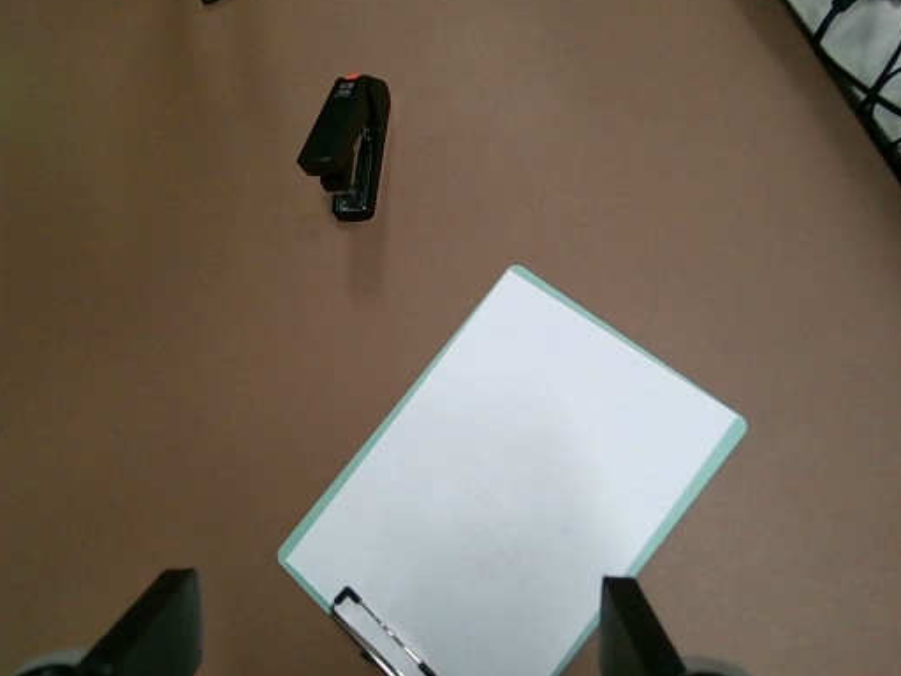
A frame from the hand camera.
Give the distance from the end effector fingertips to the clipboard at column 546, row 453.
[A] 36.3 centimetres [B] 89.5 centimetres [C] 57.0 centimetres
[A] 36.3 centimetres
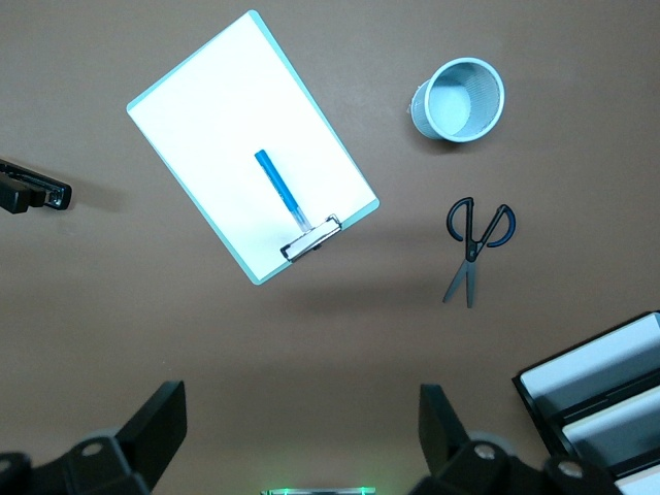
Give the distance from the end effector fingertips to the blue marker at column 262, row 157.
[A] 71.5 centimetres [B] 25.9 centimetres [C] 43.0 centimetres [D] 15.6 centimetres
[C] 43.0 centimetres
